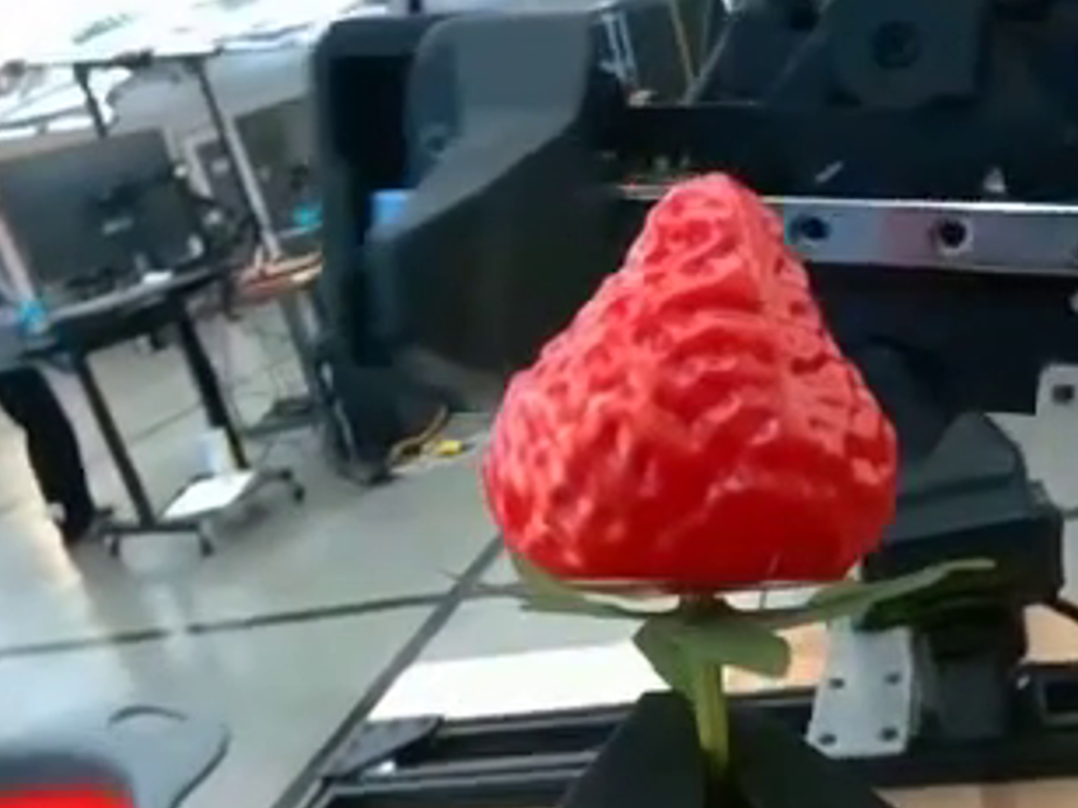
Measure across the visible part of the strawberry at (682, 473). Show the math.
Real size ≈ 2.8 cm
Edges: (596, 579), (818, 308)
Size in the image = √((818 − 596)² + (579 − 308)²) = 350 px
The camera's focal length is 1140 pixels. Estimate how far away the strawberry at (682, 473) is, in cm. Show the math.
Depth = focal length × real size ÷ size in the image = 1140 × 2.8 ÷ 350 = 9.1 cm
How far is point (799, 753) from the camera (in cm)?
9.2
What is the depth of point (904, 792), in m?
0.55
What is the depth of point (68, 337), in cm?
382.4
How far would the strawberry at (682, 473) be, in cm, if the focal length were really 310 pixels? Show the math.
Depth = focal length × real size ÷ size in the image = 310 × 2.8 ÷ 350 = 2.5 cm
